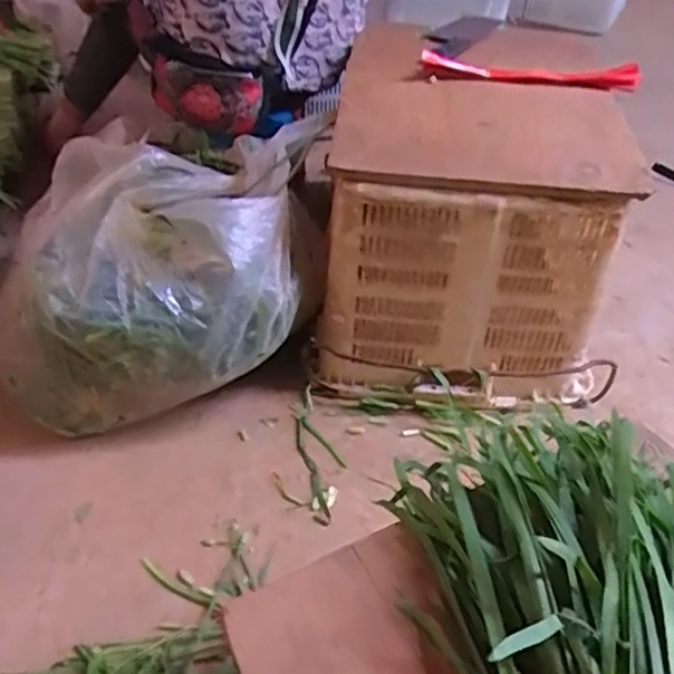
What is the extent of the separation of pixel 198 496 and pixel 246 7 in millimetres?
804

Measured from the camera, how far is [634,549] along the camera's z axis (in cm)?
42.8

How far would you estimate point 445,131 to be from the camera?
103.0 centimetres

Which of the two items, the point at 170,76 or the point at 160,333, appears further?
the point at 170,76

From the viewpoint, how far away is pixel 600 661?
0.385 meters

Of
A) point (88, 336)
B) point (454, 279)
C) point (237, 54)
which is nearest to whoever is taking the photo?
point (88, 336)

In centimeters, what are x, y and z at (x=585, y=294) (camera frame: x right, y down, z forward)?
(36.5, -6.3, 100.2)

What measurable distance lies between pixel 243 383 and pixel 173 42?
61.1cm

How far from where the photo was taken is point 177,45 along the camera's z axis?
1.199 m

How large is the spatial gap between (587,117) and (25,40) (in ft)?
4.384

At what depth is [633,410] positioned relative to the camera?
46.33 inches

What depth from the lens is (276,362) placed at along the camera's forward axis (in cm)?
118.3

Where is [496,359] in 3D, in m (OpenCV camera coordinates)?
(0.251, 0.036, 1.078)

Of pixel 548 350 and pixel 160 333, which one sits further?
pixel 548 350

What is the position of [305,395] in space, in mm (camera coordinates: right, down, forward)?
(-54, 99, 1150)

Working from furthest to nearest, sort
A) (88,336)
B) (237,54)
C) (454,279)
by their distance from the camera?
(237,54)
(454,279)
(88,336)

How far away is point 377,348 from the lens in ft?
3.612

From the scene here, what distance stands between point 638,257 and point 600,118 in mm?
521

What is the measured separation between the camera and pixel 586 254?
0.966m

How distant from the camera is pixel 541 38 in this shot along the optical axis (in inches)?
50.71

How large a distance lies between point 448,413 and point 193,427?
1.362ft

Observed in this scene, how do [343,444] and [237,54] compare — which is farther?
[237,54]

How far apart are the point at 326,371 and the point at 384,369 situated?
0.101 m
